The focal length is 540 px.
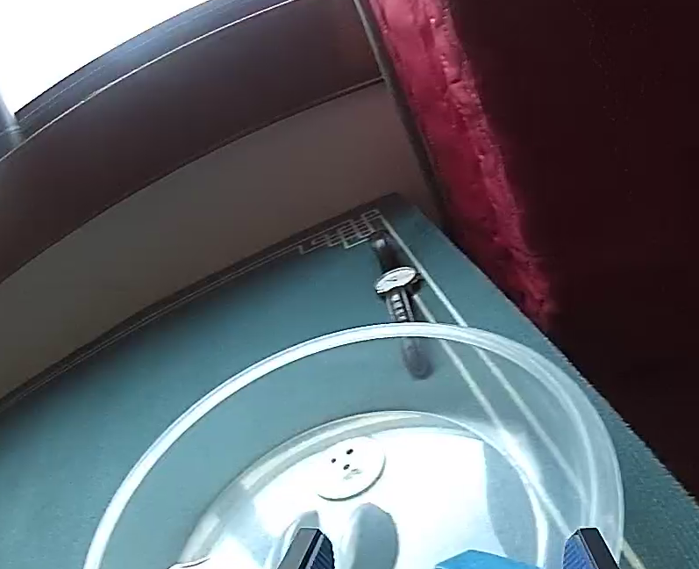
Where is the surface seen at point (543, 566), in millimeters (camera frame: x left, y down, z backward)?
(-65, 96, -158)

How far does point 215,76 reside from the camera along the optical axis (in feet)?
1.623

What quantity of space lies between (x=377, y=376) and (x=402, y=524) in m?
0.097

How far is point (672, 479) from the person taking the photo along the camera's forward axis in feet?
0.544

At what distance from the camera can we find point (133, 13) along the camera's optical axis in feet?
1.916

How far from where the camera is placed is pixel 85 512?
30.2 centimetres

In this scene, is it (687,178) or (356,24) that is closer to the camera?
(687,178)

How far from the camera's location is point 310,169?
0.550 meters

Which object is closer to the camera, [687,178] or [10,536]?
[687,178]

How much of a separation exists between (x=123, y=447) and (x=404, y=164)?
1.260ft

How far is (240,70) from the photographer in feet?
1.631

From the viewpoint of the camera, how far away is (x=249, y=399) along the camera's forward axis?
0.280 m

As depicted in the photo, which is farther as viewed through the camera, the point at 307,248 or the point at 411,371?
the point at 307,248

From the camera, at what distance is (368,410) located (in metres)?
0.274

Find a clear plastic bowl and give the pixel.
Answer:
(590,432)

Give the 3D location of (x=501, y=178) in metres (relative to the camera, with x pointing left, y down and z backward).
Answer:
(-0.087, -0.065, -0.307)

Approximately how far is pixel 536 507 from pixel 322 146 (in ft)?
1.430

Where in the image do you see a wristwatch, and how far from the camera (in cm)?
[397, 287], 36.1 cm

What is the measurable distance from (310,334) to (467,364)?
0.478 feet
